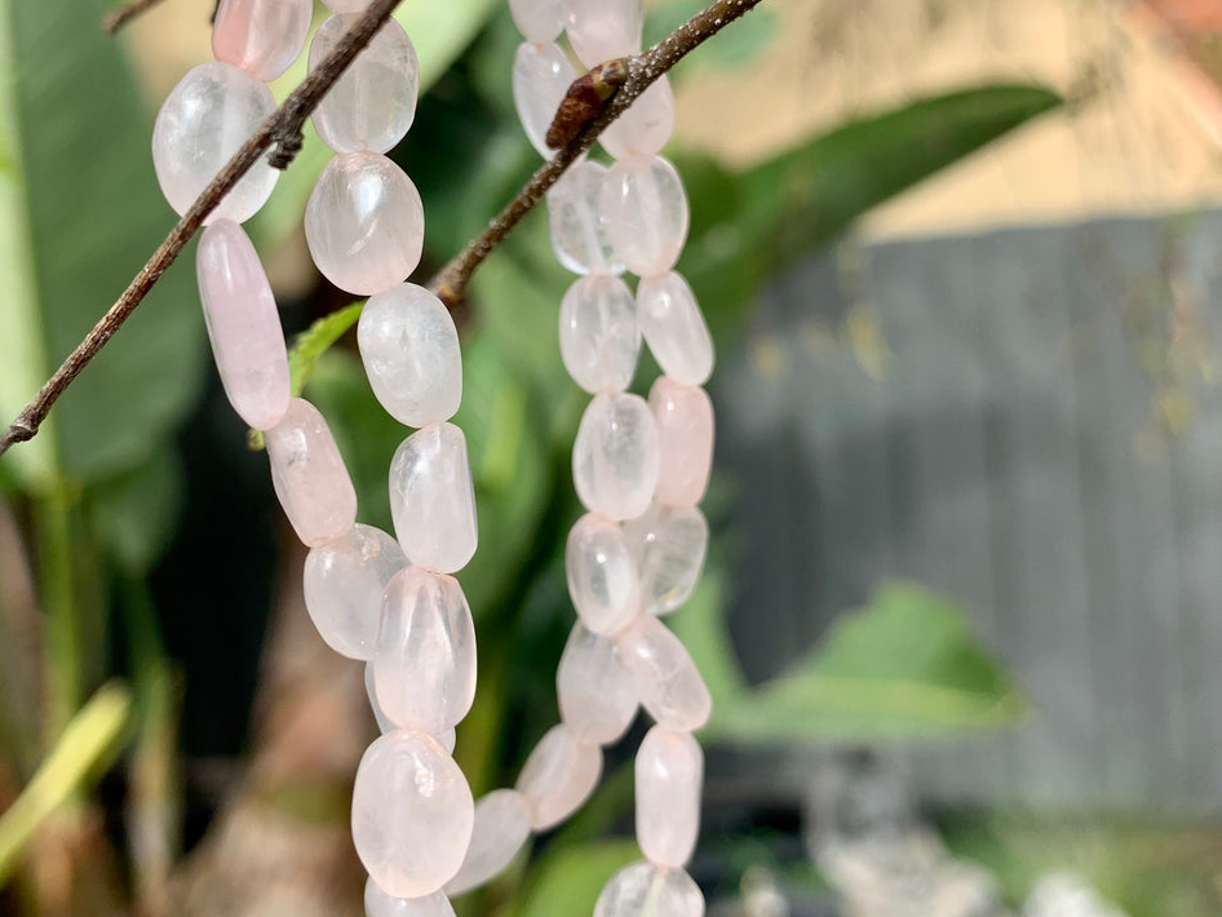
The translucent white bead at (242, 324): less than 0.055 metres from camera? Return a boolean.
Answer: false
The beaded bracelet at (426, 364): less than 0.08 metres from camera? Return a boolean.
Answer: false
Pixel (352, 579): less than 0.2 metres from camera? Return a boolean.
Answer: true
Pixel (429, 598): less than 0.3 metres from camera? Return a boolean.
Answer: true
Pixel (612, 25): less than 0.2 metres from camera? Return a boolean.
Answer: true
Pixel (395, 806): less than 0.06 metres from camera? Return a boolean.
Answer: false
